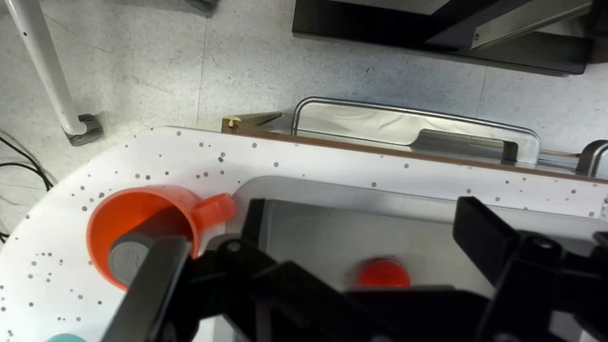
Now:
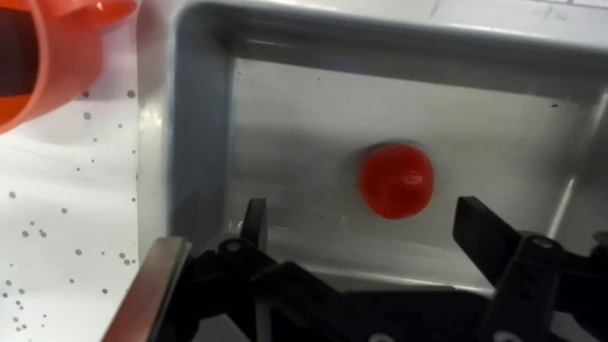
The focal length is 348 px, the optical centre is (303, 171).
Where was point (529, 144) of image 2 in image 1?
hidden
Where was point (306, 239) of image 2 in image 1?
hidden
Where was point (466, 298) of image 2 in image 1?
on the gripper
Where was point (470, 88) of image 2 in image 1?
[433, 224]
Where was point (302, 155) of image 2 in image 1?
[318, 268]
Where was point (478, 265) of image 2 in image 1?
on the gripper
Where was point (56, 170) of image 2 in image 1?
hidden
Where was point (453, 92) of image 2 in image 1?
[422, 227]
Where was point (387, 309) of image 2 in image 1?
on the gripper
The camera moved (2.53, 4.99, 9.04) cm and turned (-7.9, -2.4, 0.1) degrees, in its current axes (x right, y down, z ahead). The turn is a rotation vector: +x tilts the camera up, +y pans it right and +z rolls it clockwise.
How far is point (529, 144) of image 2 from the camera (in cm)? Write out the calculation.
Same point in image 1: hidden, so can't triangulate
Depth by eye ≈ 19.8 cm
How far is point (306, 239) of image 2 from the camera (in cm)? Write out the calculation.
Same point in image 1: hidden, so can't triangulate
Depth by eye ≈ 22.6 cm
